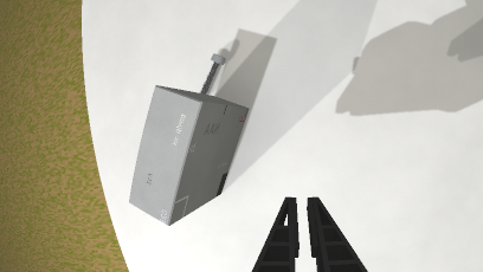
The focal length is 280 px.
how about the bolt at (212, 71), up or down from the gripper axis in the gripper cam?
(A) up (B) down
Answer: (A) up
By how much should the gripper move forward to bring its tips level with the box at (185, 151)?
(A) 1.6 centimeters (B) 3.0 centimeters
Answer: (A) 1.6 centimeters
Relative to the gripper's current aim, how far over and up or down is the box at (185, 151)?
(A) 6.1 centimeters to the left, 1.9 centimeters up (B) 6.1 centimeters to the right, 1.9 centimeters up
Answer: (A) 6.1 centimeters to the left, 1.9 centimeters up
Shift needed to aim at point (342, 112), excluding any forward motion?
(A) 3.5 centimeters to the left, 1.8 centimeters up (B) 3.5 centimeters to the right, 1.8 centimeters up
Answer: (B) 3.5 centimeters to the right, 1.8 centimeters up
Point (232, 254): offset from the fingertips, in the hand frame?
(A) 5.2 centimeters to the left, 10.4 centimeters up, 5.4 centimeters forward (B) 5.2 centimeters to the right, 10.4 centimeters down, 5.4 centimeters forward (C) 5.2 centimeters to the right, 10.4 centimeters up, 5.4 centimeters forward (D) 5.2 centimeters to the left, 10.4 centimeters down, 5.4 centimeters forward
Answer: (D) 5.2 centimeters to the left, 10.4 centimeters down, 5.4 centimeters forward
Sideways, where's the bolt at (212, 71) compared to the fingertips?
(A) 6.5 centimeters to the left (B) 6.5 centimeters to the right
Answer: (A) 6.5 centimeters to the left
After a 8 centimeters push forward along its pointing axis, is the end effector still shy of the bolt at (212, 71)?
(A) No (B) Yes
Answer: (B) Yes
Would the hand remain short of point (342, 112) following a 7 centimeters forward move along its axis?
(A) No (B) Yes
Answer: (B) Yes
